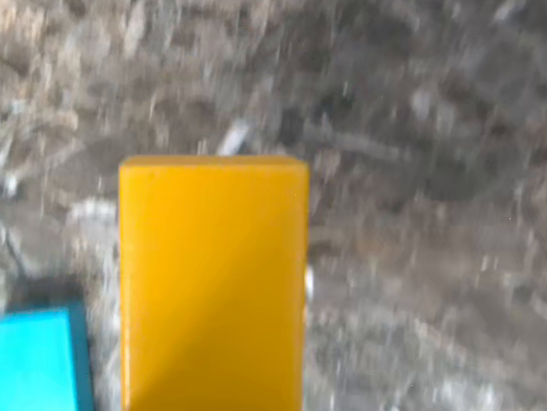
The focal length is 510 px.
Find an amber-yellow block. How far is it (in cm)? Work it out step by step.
Pixel: (211, 215)
Endpoints: (122, 378), (301, 378)
Apparent span = 301 - 122 = 179 px
True span ≈ 2.7 cm
Depth = focal length · true span / apparent span = 510 · 2.7 / 179 = 7.7 cm
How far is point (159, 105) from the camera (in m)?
0.175
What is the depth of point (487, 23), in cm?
16.5
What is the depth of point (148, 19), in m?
0.177
